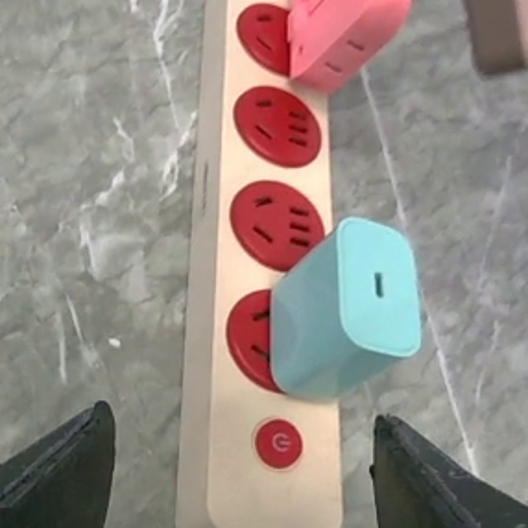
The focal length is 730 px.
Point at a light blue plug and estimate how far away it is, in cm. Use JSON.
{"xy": [344, 318], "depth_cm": 19.7}
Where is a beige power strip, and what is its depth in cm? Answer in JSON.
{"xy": [259, 449], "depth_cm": 22.2}
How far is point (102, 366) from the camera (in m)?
0.241
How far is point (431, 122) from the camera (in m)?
0.364
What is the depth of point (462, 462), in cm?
29.1
